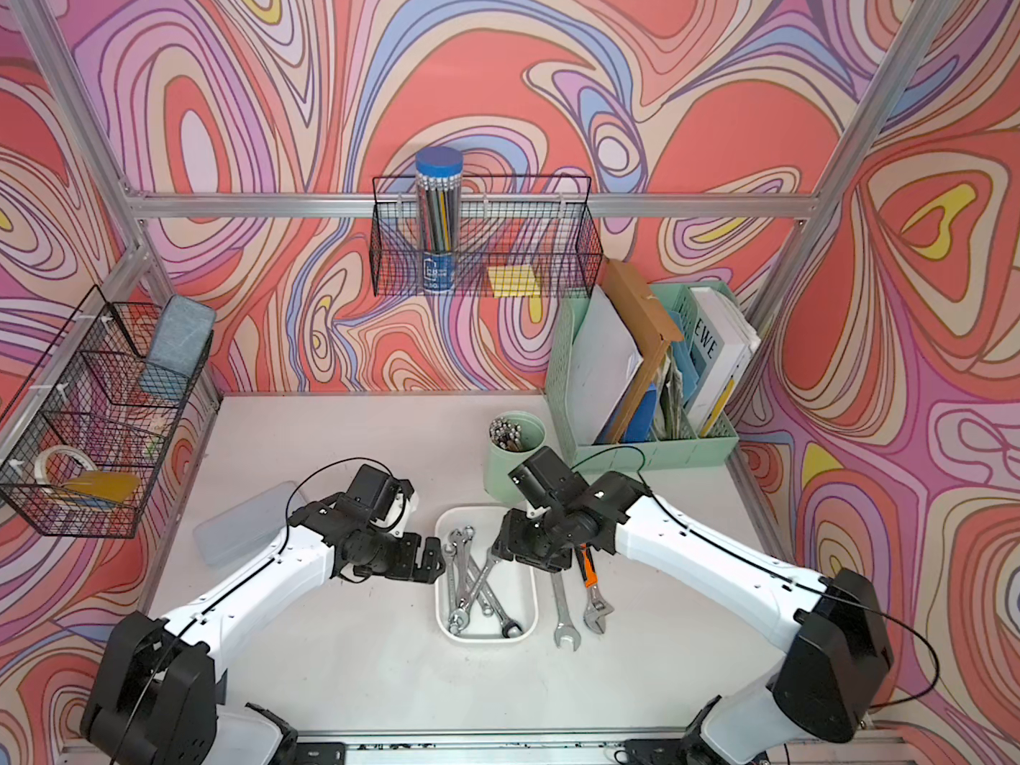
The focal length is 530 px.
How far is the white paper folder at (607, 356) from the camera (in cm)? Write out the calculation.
Endpoints: (607, 293), (607, 419)
Physical size ≈ 23.3 cm
Size in the image = 419 - 293 = 126 px
Distance from the camera = focal length · physical size / size in the image = 530 · 23.3 / 126 = 98.0 cm
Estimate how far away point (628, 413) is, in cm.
95.7
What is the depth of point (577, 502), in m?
0.59
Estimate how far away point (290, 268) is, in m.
1.03
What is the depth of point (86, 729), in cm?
43.7
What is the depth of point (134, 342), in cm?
88.5
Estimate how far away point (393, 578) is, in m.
0.75
